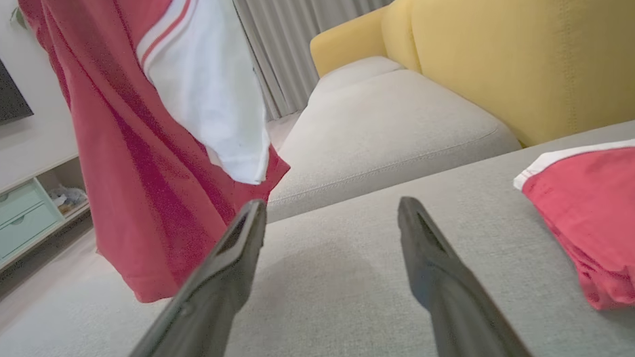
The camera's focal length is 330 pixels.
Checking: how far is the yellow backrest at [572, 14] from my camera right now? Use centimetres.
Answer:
About 46.8 cm
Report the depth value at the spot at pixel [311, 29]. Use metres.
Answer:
About 3.522 m
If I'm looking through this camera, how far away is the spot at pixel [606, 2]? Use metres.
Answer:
About 0.441 m
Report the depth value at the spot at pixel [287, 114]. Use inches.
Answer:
About 152.2 in
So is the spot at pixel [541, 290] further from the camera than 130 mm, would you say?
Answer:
Yes
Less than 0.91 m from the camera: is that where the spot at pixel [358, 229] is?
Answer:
Yes
